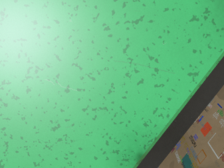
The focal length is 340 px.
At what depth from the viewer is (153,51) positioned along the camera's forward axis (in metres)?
0.15

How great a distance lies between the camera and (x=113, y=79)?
0.15m

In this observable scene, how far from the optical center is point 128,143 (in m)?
0.16

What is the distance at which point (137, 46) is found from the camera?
0.15 m

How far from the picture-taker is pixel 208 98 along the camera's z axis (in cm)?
96.6

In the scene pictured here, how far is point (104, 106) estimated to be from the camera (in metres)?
0.16

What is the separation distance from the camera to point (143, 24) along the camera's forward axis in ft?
0.49

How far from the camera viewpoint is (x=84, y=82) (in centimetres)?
15.6
